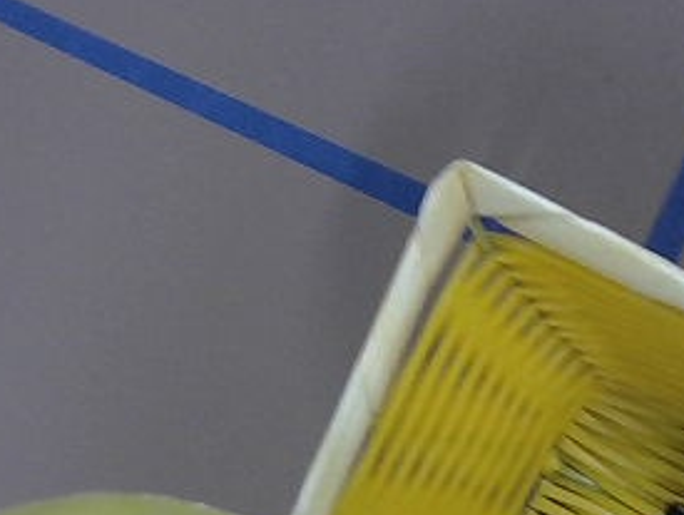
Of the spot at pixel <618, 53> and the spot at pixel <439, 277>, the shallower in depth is the spot at pixel <439, 277>.
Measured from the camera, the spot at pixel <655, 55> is 32.4 cm away.
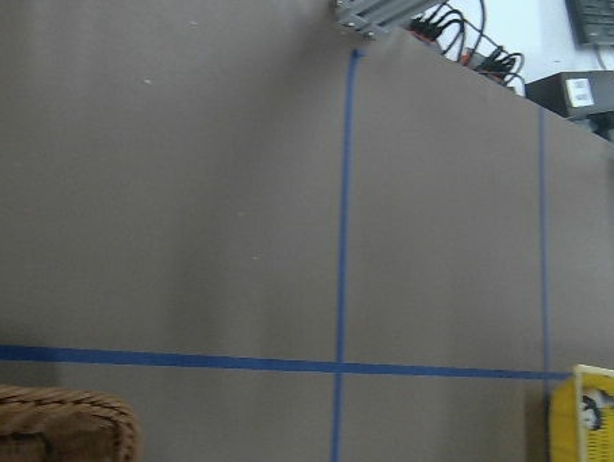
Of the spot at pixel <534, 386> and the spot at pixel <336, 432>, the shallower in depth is the spot at pixel <336, 432>.
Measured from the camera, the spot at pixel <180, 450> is 56.8 cm away.
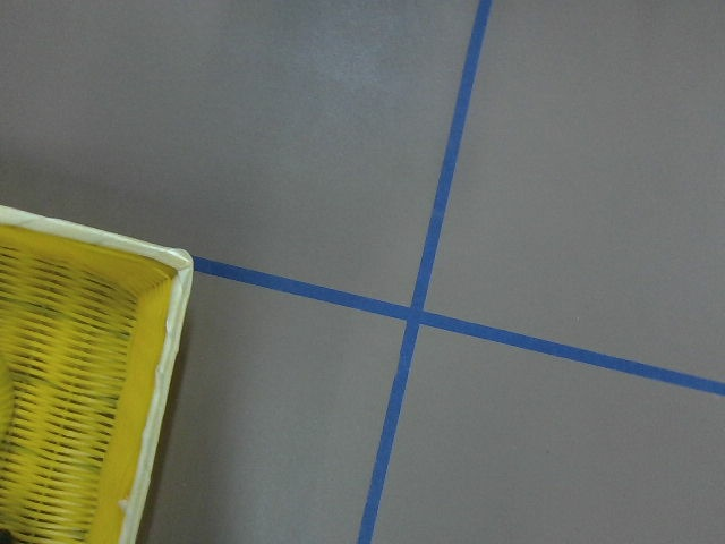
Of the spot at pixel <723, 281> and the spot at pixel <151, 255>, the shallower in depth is the spot at pixel <151, 255>.
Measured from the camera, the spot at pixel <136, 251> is 30.1 cm away.
